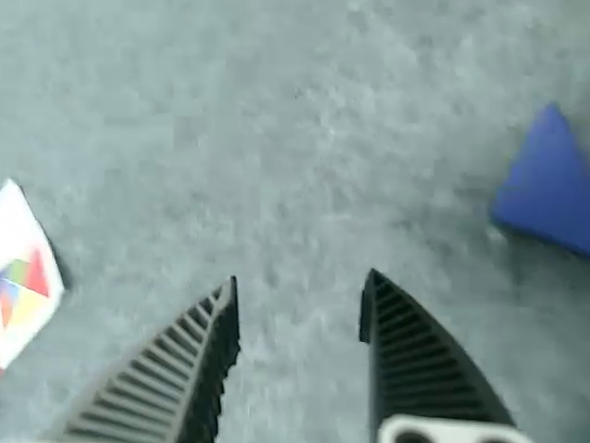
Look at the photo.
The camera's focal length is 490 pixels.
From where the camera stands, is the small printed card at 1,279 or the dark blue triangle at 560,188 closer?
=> The dark blue triangle.
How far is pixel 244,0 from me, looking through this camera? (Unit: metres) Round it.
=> It's about 0.25 metres away.
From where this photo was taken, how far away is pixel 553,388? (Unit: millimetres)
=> About 181 millimetres from the camera.
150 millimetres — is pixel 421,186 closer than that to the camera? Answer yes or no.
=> No.
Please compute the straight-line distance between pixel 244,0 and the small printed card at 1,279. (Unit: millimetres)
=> 212 millimetres or so.
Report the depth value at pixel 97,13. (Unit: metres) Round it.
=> It's roughly 0.28 metres from the lens.
